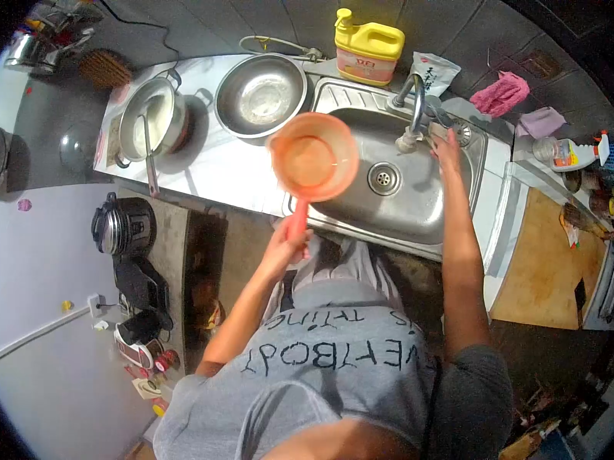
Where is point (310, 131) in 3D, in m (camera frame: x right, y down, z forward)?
(0.007, -0.219, 0.496)

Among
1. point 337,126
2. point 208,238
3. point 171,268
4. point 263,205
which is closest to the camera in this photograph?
point 337,126

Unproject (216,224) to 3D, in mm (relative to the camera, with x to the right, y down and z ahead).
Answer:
(-570, -35, 1418)

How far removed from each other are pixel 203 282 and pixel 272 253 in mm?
1215

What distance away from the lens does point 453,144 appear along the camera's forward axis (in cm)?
39.9

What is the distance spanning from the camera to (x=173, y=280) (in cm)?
104.2

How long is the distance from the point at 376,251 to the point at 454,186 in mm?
1042

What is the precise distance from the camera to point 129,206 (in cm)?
83.5

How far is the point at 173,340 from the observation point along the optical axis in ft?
3.681

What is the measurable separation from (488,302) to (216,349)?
0.771 m

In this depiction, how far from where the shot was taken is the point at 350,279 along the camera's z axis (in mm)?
469

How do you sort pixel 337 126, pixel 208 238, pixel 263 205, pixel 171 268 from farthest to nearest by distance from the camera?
pixel 208 238, pixel 171 268, pixel 263 205, pixel 337 126

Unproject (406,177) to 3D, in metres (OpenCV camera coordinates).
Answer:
(0.324, -0.175, 0.714)

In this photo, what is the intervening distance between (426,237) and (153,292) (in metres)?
1.295

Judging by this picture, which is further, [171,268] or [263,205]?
[171,268]

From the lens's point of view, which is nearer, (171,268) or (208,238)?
(171,268)

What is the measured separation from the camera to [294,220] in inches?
17.39

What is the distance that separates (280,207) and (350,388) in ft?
1.723

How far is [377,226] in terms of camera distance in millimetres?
735

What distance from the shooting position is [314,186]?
51.4 centimetres

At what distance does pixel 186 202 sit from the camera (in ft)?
4.731

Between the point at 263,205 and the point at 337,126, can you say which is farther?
the point at 263,205

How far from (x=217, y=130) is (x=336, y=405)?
2.389 ft
